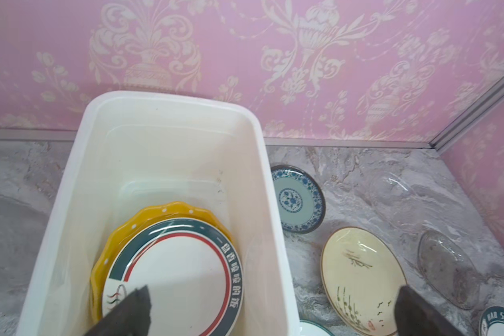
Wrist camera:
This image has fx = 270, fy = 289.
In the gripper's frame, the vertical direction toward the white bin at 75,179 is down.
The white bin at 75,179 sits 28 centimetres from the gripper's fingertips.
